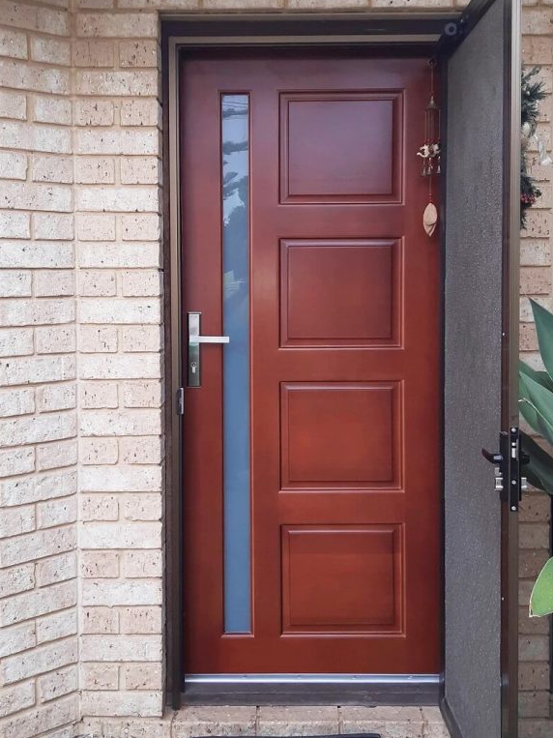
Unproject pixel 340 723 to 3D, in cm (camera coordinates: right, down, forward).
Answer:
(21, 116, 264)

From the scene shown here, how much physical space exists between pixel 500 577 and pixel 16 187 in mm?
1767

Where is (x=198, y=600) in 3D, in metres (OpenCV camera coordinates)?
(-0.27, 0.80, 2.78)

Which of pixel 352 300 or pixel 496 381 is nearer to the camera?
pixel 496 381

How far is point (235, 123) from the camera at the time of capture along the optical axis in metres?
2.65

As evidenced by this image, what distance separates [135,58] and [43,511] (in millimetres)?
1460

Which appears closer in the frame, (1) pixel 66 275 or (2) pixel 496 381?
(2) pixel 496 381

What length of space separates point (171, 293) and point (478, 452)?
112 cm

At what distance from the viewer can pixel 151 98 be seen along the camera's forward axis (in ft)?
8.16

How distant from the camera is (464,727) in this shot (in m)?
2.38

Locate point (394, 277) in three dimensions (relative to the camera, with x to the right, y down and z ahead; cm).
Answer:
(41, -31, 267)

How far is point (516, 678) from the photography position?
1890 millimetres

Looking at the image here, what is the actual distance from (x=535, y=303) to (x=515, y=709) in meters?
1.01

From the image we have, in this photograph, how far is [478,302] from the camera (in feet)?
7.05

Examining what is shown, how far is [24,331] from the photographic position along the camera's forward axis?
243cm

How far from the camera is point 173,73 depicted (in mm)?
2567

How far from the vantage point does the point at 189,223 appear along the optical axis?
268 cm

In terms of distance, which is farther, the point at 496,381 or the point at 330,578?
the point at 330,578

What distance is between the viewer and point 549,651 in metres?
2.60

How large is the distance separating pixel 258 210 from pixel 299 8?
0.66 metres

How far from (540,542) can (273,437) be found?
94 centimetres
